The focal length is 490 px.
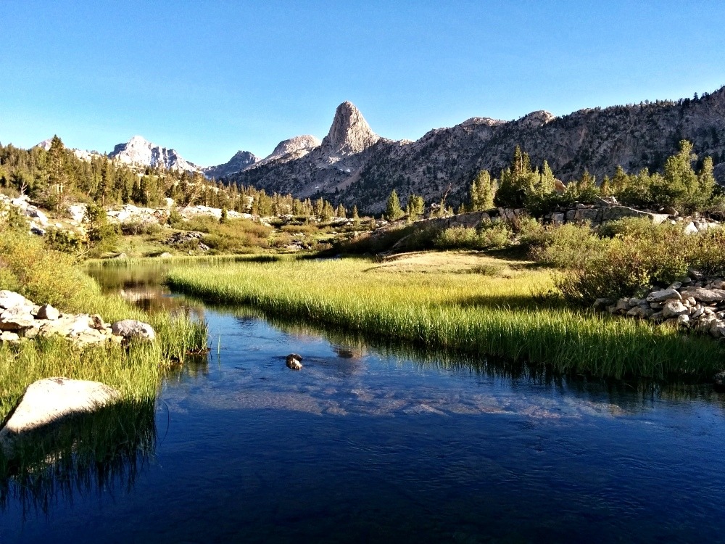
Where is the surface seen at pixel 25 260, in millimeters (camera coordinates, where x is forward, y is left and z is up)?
(20797, 14317, 507)

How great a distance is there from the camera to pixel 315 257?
64.3 meters

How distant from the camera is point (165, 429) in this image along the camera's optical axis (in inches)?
390

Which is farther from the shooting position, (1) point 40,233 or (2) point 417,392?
(1) point 40,233

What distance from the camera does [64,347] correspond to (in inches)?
553

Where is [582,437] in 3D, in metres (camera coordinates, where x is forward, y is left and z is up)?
(9.31, -4.18, -3.13)

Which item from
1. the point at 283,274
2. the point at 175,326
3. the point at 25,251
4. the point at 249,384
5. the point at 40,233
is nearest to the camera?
the point at 249,384

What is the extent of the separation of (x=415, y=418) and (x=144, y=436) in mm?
5402

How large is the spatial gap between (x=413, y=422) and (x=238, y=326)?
43.2 feet

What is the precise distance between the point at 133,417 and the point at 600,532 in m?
8.38

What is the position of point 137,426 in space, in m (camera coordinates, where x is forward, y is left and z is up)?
(9.66, 4.43, -3.03)

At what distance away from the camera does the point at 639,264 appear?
18250 millimetres

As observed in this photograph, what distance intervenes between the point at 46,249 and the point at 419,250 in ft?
111

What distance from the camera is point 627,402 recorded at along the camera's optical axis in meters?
11.2

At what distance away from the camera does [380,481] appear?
7812 mm

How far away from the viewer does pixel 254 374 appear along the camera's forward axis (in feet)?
45.8

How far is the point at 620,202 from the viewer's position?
47.3 meters

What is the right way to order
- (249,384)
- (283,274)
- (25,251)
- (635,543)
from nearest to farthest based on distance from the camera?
(635,543)
(249,384)
(25,251)
(283,274)

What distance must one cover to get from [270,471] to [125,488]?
223cm

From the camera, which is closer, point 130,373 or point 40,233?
point 130,373

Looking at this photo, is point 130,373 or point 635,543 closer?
point 635,543

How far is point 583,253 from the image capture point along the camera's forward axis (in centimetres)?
3325

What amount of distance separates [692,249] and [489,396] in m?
12.3
